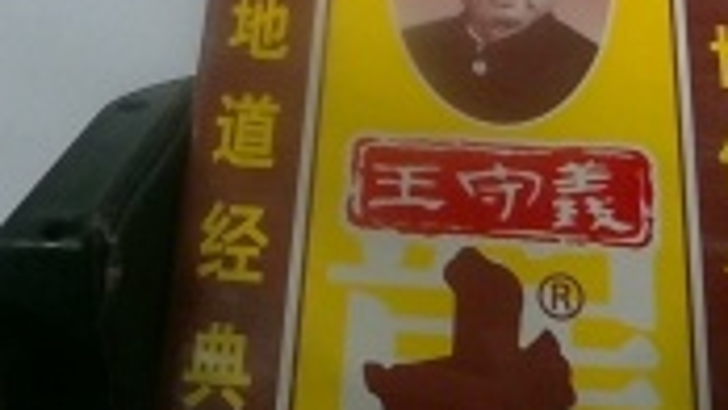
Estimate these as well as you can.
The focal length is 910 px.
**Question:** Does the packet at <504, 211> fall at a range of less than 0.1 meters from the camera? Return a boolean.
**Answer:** true

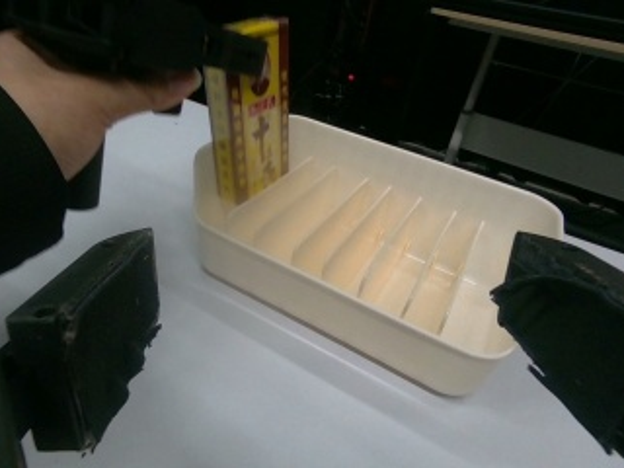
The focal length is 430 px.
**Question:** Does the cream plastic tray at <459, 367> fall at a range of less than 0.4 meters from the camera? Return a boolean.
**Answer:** true

